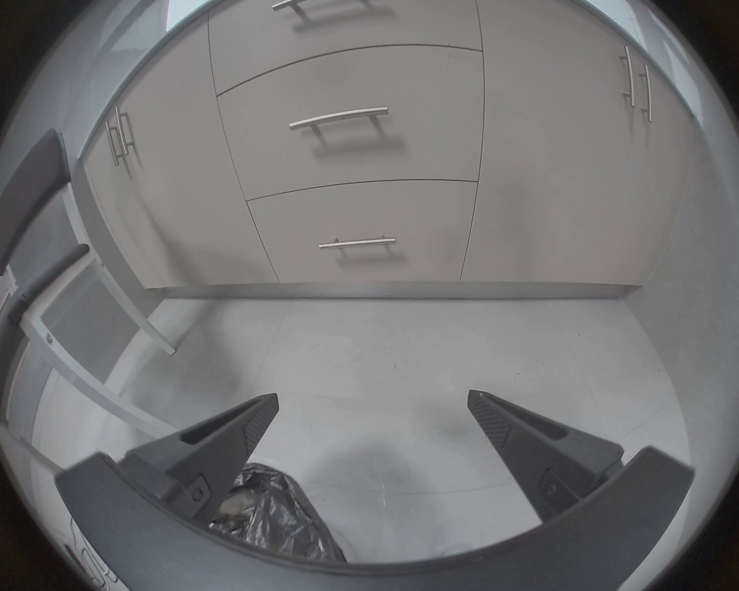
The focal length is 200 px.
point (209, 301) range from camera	66.5 cm
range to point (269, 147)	28.6 cm
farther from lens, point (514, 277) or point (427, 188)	point (514, 277)
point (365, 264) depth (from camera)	44.4 cm
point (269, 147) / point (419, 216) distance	30.5 cm
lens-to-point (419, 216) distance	35.6 cm
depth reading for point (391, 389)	38.5 cm
